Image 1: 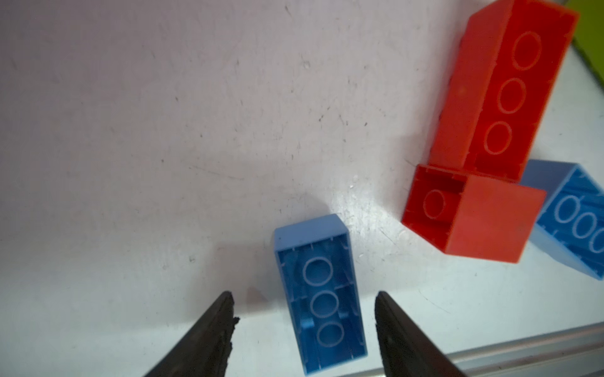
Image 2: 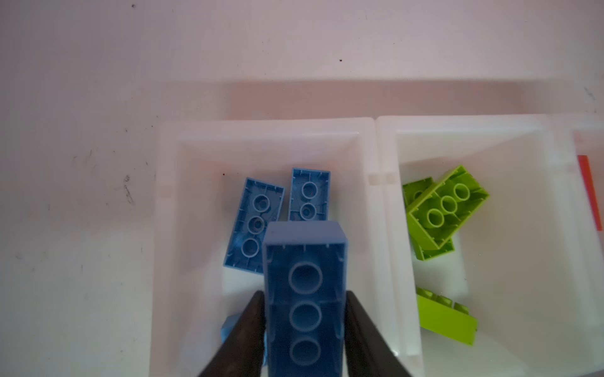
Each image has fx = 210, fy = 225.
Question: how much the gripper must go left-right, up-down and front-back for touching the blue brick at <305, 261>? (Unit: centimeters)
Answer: The fingertips need to go 0.1cm to the right, 2.9cm up and 0.4cm back.

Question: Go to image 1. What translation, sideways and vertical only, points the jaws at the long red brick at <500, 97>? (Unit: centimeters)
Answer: Shift it 8.6cm to the right and 7.8cm up.

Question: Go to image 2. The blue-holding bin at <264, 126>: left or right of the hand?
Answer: For the blue-holding bin at <264, 126>, it's left.

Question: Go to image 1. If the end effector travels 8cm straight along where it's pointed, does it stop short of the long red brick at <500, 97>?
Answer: no

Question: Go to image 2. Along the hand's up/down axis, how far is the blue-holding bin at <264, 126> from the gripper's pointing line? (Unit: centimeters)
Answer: Estimate: 6.2cm up.

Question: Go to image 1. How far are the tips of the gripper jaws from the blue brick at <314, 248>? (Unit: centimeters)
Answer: Around 2.6cm, I'd say.

